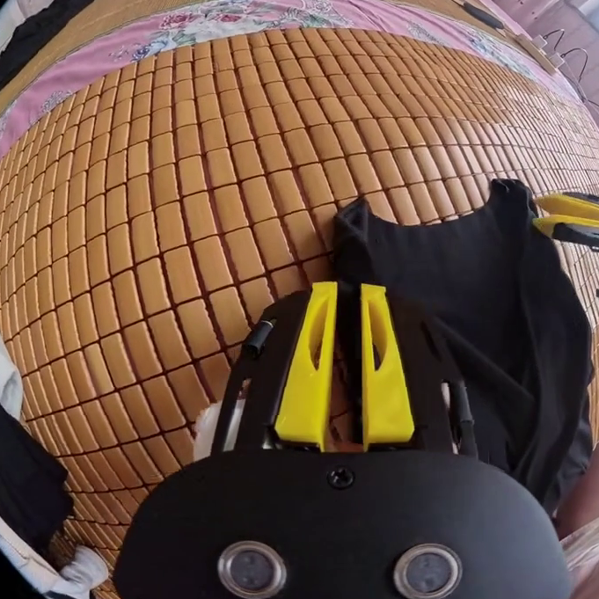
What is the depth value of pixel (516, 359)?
0.170 meters

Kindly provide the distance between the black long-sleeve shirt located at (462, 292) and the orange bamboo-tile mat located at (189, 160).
0.243 meters

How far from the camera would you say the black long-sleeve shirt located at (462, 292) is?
0.174 meters

